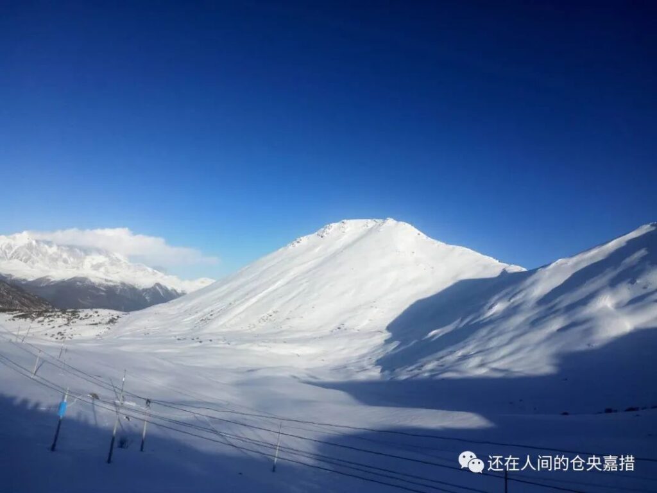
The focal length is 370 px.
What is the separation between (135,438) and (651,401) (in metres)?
23.8

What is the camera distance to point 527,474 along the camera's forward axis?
11.6m

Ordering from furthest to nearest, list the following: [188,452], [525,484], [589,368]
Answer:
[589,368], [188,452], [525,484]

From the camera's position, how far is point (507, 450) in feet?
44.5

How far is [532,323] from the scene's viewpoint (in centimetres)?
3170

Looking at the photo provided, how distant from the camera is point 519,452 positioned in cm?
1319

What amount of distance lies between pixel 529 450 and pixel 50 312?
78.7 metres

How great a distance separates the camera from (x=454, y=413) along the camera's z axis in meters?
19.0

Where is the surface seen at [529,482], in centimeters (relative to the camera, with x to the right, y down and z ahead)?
(586, 687, 1070)

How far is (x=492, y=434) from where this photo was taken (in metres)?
15.7

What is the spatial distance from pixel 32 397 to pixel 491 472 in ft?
61.0

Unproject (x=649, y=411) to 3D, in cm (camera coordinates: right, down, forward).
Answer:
(1382, 711, 1582)

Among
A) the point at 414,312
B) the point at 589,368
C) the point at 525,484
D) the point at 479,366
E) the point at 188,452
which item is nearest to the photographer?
the point at 525,484

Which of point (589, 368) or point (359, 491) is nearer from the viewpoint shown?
point (359, 491)

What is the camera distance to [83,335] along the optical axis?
55250mm

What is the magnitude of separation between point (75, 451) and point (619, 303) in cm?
3411

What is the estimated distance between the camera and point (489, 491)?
36.2ft

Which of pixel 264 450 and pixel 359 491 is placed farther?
pixel 264 450

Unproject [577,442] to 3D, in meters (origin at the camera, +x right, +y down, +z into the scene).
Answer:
(8.95, 7.05, 13.23)

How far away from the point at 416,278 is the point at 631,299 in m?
40.5

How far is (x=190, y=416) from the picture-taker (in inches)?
719

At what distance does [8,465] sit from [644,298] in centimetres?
3574
